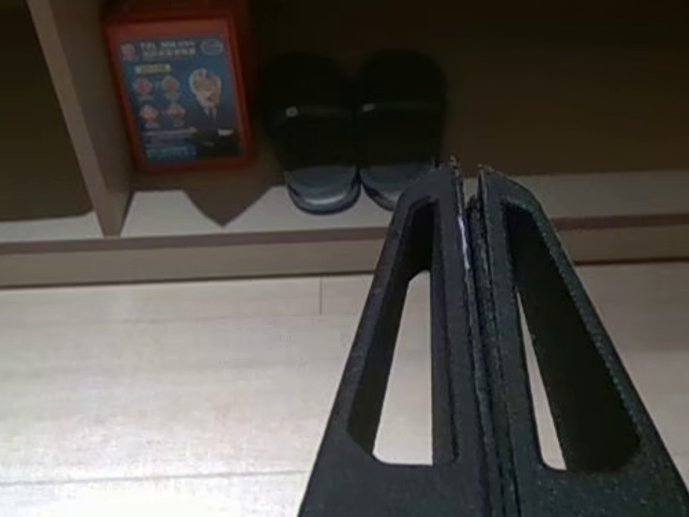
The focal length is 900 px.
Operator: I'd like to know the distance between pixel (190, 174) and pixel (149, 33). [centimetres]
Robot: 17.8 cm
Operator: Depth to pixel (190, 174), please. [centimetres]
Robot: 104.4 cm
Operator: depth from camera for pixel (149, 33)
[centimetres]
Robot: 93.0 cm
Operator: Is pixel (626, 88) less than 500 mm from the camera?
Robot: No
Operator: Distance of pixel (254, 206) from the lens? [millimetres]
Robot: 1005 mm
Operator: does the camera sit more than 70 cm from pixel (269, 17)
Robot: Yes
